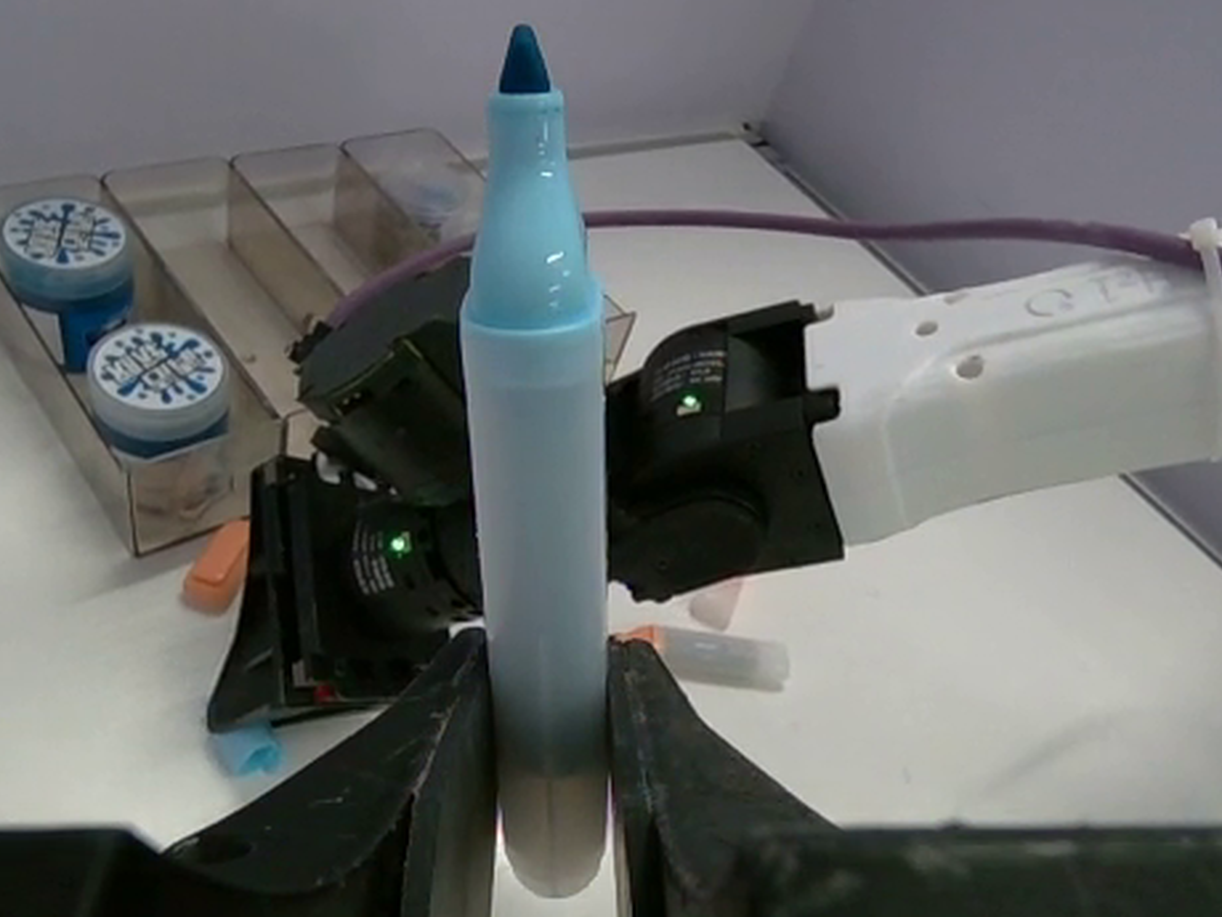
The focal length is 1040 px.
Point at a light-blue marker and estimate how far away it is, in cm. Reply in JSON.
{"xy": [532, 301], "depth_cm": 9.3}
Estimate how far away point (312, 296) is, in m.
0.62
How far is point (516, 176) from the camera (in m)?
0.09
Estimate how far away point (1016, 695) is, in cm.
61.0
